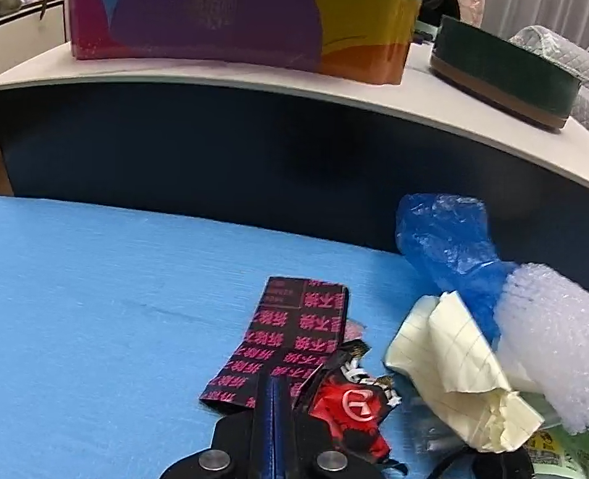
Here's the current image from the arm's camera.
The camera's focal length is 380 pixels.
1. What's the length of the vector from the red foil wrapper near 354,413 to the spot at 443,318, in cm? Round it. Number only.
5
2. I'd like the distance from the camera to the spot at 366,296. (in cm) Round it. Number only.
22
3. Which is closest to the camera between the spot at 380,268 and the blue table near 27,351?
blue table near 27,351
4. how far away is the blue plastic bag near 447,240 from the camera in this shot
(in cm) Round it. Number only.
18
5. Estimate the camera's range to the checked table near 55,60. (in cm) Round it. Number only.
Can't see any checked table
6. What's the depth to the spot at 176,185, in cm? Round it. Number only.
24
